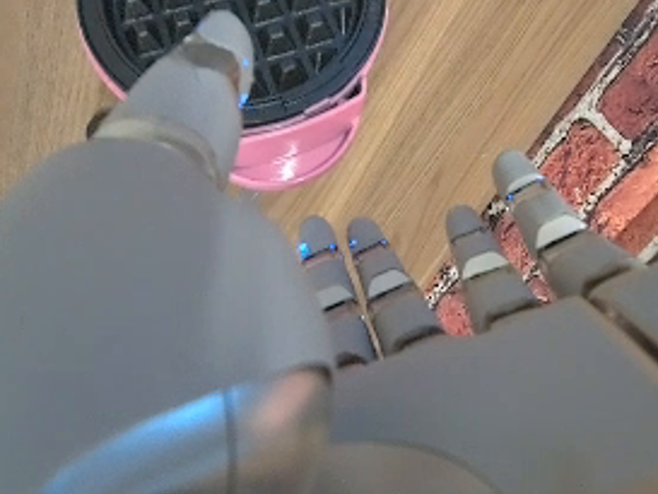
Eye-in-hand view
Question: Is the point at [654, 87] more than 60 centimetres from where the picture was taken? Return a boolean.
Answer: False

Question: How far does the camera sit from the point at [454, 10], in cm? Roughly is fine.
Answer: 38 centimetres

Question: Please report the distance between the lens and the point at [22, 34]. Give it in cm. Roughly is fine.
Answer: 30 centimetres

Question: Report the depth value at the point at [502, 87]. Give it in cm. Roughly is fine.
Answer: 45 centimetres

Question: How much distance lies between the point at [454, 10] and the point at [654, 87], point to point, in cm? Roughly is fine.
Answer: 19 centimetres

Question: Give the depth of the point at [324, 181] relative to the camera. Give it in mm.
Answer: 460 millimetres

